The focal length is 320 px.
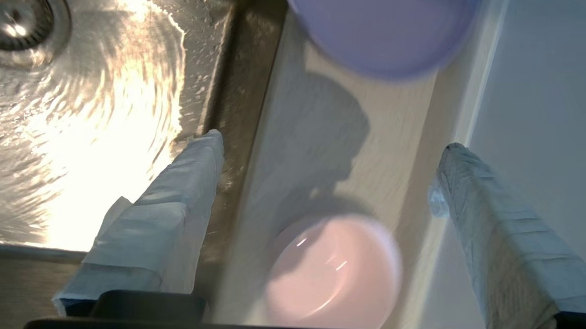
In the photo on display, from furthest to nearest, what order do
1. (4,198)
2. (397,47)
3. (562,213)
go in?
(4,198) > (397,47) > (562,213)

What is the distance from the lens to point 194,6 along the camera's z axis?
0.45 meters

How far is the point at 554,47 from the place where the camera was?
23.8 centimetres

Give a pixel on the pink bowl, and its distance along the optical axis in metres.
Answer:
(333, 272), 0.313 metres

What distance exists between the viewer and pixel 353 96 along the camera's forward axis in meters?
0.30

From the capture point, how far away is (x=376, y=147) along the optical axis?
315 millimetres

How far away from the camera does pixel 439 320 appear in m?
0.28

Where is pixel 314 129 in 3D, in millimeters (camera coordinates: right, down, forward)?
(20, -33, 295)

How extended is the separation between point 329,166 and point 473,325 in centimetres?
18.1

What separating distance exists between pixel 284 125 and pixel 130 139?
266 mm

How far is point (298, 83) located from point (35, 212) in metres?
0.38

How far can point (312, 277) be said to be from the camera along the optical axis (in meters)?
0.30

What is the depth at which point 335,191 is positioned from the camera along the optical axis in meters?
0.30

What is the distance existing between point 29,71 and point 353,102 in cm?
39.3

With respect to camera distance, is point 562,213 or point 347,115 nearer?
point 562,213

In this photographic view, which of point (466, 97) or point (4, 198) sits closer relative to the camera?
point (466, 97)

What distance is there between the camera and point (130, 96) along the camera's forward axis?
1.435ft

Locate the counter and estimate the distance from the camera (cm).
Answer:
[379,136], 31.6 cm

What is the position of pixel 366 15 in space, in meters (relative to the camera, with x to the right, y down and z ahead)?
(0.064, -0.131, 0.276)
